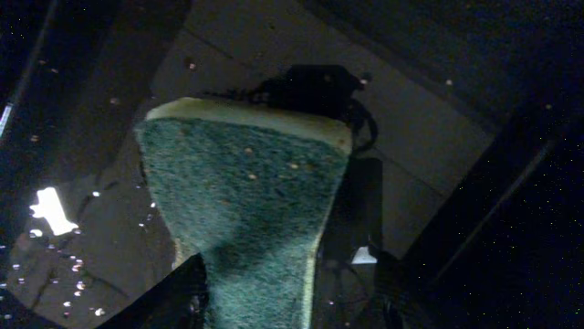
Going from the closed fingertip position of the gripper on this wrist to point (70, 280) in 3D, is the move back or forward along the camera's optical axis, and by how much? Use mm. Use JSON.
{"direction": "forward", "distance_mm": 26}

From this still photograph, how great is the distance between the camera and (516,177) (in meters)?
0.103

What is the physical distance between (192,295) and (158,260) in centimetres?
4.5

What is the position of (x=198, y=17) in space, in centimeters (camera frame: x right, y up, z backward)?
(-3.1, 4.9, -9.8)

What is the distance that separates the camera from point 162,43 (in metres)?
0.100

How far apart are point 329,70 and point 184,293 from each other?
0.262ft

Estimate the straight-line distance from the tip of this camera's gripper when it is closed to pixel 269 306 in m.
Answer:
0.014

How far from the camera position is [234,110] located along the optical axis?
7.7 cm

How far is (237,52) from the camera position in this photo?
100 millimetres

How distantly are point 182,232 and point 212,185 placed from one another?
0.063 ft

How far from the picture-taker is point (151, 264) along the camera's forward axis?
118 mm

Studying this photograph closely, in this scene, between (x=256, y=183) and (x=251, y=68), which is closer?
(x=256, y=183)

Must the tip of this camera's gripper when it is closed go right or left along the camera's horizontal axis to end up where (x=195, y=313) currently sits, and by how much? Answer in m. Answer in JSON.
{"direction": "left", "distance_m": 0.027}

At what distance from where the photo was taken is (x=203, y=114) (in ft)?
0.243

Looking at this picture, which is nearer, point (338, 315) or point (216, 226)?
point (216, 226)

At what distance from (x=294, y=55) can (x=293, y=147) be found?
39 millimetres

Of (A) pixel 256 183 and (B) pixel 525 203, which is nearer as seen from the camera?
(A) pixel 256 183

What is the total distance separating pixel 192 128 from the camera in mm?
74

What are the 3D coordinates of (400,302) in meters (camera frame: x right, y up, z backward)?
(0.027, -0.035, -0.074)

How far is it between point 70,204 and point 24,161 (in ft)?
0.075

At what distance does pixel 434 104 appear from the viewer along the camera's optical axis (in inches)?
3.94

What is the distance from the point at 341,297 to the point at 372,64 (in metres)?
0.087

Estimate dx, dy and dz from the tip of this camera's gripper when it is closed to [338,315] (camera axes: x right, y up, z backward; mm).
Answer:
(20, -26, -22)

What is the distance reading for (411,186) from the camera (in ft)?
0.347

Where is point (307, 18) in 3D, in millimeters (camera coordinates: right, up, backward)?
(5, 48, -97)
